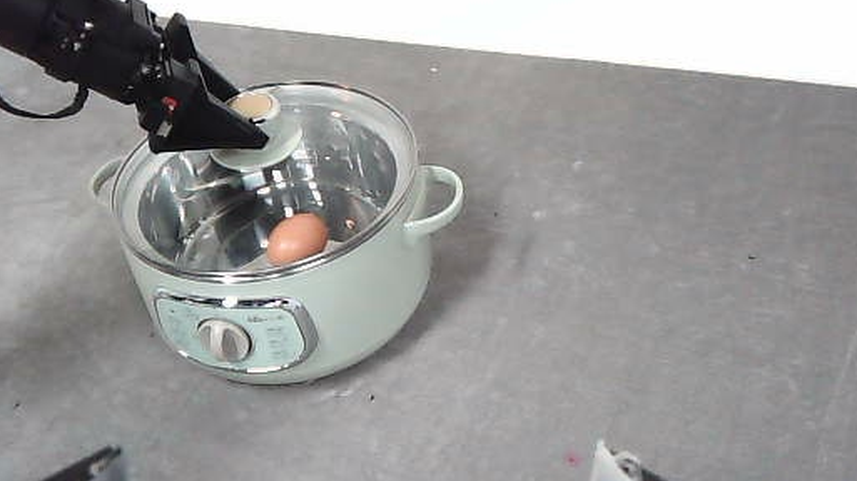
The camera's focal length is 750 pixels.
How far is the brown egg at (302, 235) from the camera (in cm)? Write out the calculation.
Real size ≈ 5.2 cm
Opposite edges: (268, 248), (326, 227)
Size in pixels = √((326 - 268)² + (248 - 227)²) = 62 px
Depth = focal length × real size / size in pixels = 750 × 5.2 / 62 = 62.9 cm
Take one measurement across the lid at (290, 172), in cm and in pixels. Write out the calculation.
Real size ≈ 22.9 cm
Opposite edges: (127, 243), (407, 123)
Size in pixels = √((407 - 127)² + (243 - 123)²) = 305 px
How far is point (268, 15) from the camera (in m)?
0.986
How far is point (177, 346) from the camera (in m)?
0.563
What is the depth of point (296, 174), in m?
0.635
